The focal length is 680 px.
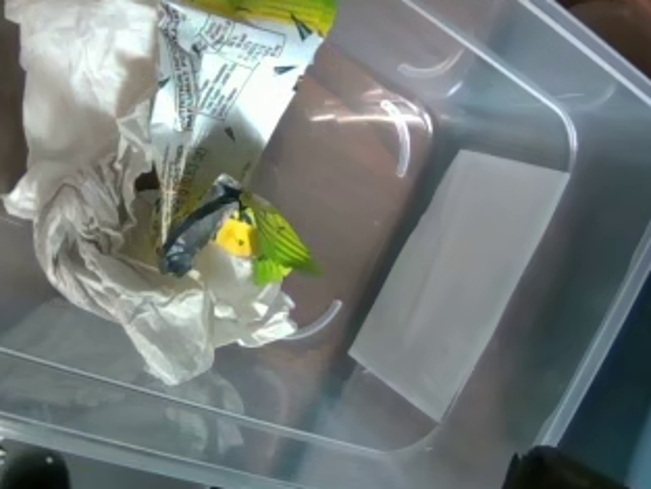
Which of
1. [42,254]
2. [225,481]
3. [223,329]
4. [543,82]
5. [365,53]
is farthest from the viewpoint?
[365,53]

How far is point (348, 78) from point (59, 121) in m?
0.111

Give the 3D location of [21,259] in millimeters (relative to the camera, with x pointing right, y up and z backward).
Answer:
(-100, -5, -211)

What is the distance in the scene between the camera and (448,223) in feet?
0.850

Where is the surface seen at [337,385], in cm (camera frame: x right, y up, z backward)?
(0.4, -5.8, -28.2)

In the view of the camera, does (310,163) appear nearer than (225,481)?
No

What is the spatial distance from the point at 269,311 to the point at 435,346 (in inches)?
2.31

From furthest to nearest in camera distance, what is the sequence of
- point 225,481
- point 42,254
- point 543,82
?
point 543,82 > point 42,254 > point 225,481

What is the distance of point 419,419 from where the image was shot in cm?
23.4

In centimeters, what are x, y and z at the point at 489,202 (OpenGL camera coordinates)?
(5.5, 1.4, -24.7)

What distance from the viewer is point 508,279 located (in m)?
0.231

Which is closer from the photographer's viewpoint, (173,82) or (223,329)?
(173,82)

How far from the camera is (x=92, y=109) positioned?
0.580 feet

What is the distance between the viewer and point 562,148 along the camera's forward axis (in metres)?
0.225

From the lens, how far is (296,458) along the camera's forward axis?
0.601 ft

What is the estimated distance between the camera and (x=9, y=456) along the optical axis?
22.3 cm

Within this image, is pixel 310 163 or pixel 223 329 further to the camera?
pixel 310 163

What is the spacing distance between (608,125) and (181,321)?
132 mm

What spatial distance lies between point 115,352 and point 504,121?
15.5 centimetres

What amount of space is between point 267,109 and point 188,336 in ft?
0.231

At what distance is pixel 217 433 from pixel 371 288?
0.118 metres

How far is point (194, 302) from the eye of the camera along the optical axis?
18.5 centimetres

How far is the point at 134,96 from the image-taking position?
172mm
